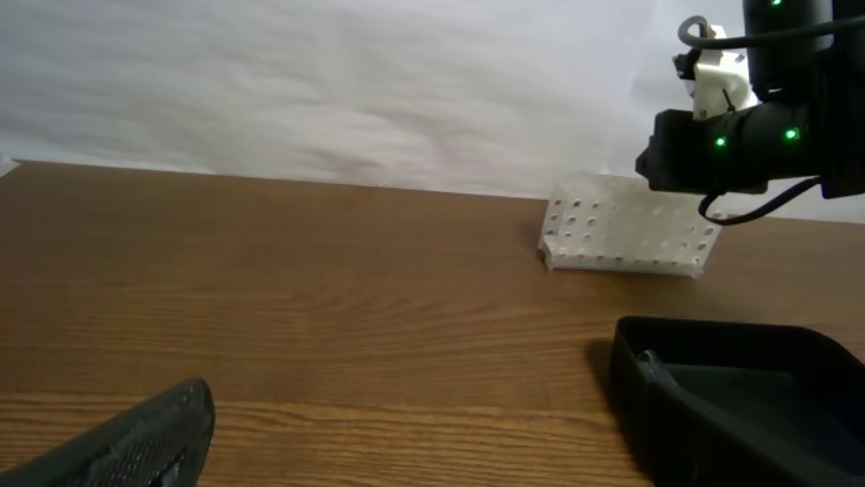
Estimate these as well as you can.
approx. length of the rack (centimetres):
18.7
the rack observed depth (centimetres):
46.9
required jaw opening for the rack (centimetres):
10.3
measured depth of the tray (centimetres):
34.0
